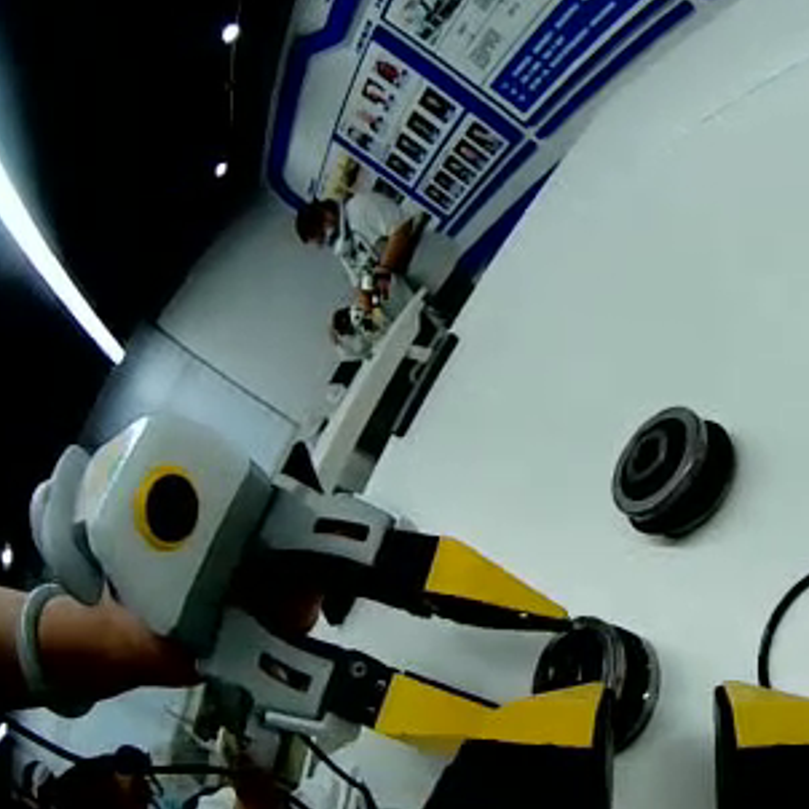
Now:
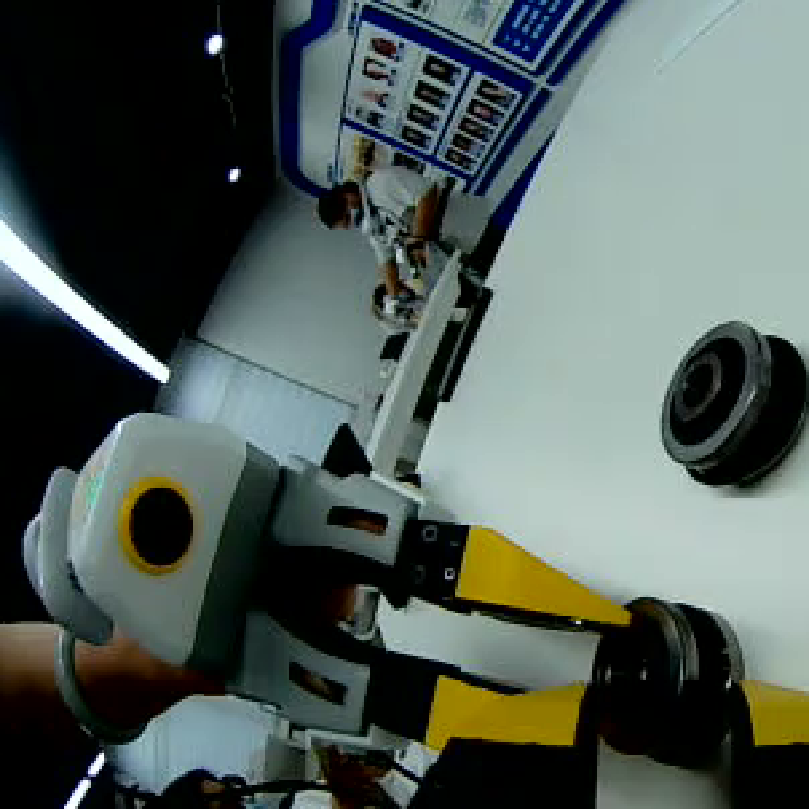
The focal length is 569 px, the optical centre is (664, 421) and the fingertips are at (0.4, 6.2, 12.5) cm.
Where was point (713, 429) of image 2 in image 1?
[654, 490]
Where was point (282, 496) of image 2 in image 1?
[273, 507]
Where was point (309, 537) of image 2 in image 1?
[295, 541]
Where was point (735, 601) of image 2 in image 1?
[656, 627]
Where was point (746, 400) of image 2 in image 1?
[683, 470]
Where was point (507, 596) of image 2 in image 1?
[474, 592]
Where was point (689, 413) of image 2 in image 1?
[636, 476]
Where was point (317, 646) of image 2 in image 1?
[286, 640]
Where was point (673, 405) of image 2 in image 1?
[625, 468]
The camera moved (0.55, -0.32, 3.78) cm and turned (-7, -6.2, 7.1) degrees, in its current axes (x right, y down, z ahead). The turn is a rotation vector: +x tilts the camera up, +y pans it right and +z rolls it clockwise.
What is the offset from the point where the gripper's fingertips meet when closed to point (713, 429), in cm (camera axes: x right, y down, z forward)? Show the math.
Same point in image 1: (654, 490)
Lens distortion: small
Corrected for the turn = (654, 490) rotated by (7, 6.2, -7.1) degrees = (720, 417)
Parallax in y = 417 − 429 = -12 px
Pixels from centre = 417 − 421 = -4 px
Depth = (focal length × move down − pixels from centre × move ahead) ÷ parallax = (569 × (-0.32) − (-4) × 3.78) ÷ (-12) = (-182.08 − (-15.12)) ÷ (-12) = -166.96 ÷ (-12) = 13.9 cm
Right of the camera = (x − centre x) × depth ÷ focal length = (713 − 664) × 13.9 ÷ 569 = 1.2 cm
Down from the camera = (y − centre y) × depth ÷ focal length = (429 − 421) × 13.9 ÷ 569 = 0.2 cm
From the fingertips = (right, down, depth) − fingertips = (1.2, 0.2, 13.9) − (0.4, 6.2, 12.5) = (0.8, -6.0, 1.4) cm
Would closing now pinch that exact spot? no
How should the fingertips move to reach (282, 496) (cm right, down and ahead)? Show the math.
Same point in image 1: (273, 507)
Lens distortion: large, but it has little effect on this depth
Corrected for the turn = (273, 507) rotated by (7, 6.2, -7.1) degrees = (371, 474)
Parallax in x = 371 − 282 = 89 px
Pixels from centre = 371 − 664 = -293 px
Depth = (focal length × move right − pixels from centre × move ahead) ÷ parallax = (569 × 0.55 − (-293) × 3.78) ÷ 89 = (312.95 − (-1107.54)) ÷ 89 = 1420.49 ÷ 89 = 16.0 cm
Right of the camera ≈ -12.9 cm
Down from the camera ≈ 2.6 cm
From the fingertips = (right, down, depth) − fingertips = (-12.9, 2.6, 16.0) − (0.4, 6.2, 12.5) = (-13.3, -3.6, 3.5) cm
Would closing now pinch that exact spot? no
